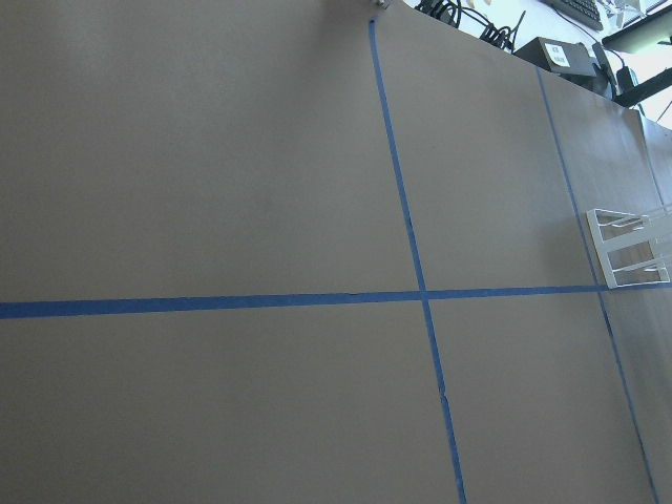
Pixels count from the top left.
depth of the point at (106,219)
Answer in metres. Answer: 0.346
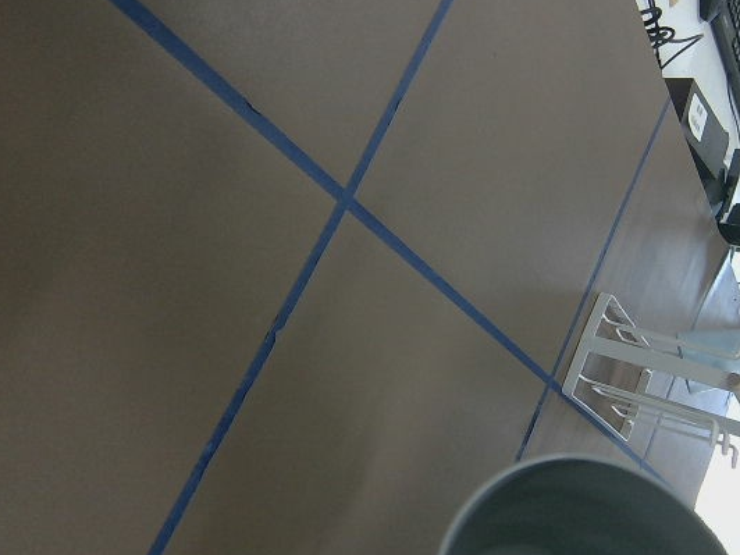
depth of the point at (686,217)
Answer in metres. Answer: 0.934
